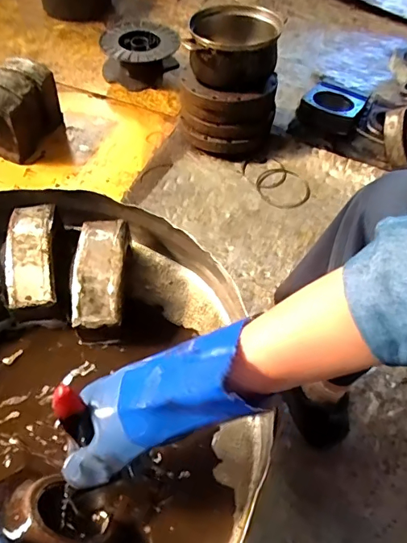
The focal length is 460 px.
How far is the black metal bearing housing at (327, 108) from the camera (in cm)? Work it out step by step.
Edges: (300, 99), (358, 122)
Physical size ≈ 14.7 cm
Apparent size = √((358 − 300)² + (122 − 99)²) = 62 px
Depth = focal length × physical size / apparent size = 460 × 14.7 / 62 = 109.1 cm
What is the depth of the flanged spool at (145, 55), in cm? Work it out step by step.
Edges: (99, 45), (180, 45)
Physical size ≈ 22.5 cm
Apparent size = 180 − 99 = 81 px
Depth = focal length × physical size / apparent size = 460 × 22.5 / 81 = 127.8 cm
